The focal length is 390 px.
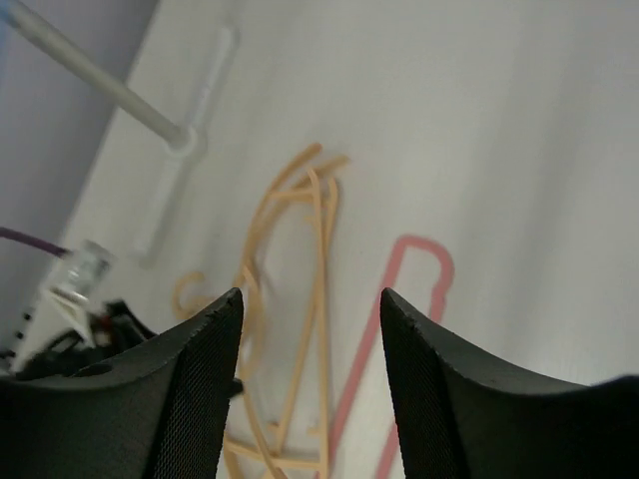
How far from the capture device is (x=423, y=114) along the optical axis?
0.484m

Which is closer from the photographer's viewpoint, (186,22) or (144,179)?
(144,179)

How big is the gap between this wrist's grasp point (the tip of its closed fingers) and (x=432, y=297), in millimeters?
313

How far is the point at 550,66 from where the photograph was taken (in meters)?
0.455

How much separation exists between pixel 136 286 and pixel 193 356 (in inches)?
19.89

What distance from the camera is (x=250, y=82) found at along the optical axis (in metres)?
0.567

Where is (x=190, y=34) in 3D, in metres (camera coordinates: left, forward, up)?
(0.207, 0.621, 0.334)

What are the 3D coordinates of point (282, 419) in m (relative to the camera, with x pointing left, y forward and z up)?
(0.042, 0.442, -0.201)

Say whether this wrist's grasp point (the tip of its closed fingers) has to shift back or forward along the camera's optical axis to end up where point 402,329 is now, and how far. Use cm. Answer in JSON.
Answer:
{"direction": "back", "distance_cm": 3.9}

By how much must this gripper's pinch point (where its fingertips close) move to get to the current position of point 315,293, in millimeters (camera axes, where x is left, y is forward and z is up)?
(2, 316, -41)

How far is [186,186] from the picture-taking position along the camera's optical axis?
555mm

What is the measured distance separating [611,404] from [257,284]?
1.538ft

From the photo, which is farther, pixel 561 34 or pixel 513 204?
pixel 561 34

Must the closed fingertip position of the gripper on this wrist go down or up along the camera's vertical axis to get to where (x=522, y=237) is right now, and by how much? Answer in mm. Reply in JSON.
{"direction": "up", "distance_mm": 26}

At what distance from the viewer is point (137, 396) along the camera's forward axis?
6.2 cm

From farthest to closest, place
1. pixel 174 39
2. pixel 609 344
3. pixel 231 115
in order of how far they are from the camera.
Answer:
pixel 174 39
pixel 231 115
pixel 609 344

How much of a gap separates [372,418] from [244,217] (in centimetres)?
29.2

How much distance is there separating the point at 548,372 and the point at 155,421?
42.3 centimetres

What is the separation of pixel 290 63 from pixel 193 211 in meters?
0.251

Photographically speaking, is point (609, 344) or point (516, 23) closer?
point (609, 344)

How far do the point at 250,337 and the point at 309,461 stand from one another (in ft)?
0.502

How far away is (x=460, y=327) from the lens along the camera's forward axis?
1.374ft

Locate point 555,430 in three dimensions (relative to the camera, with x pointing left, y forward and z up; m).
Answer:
(-0.028, 0.046, -0.023)

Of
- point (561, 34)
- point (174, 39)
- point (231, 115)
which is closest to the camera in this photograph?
point (561, 34)

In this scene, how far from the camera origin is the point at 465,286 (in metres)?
0.426

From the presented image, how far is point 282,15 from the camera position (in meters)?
0.579

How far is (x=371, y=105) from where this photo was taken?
0.506m
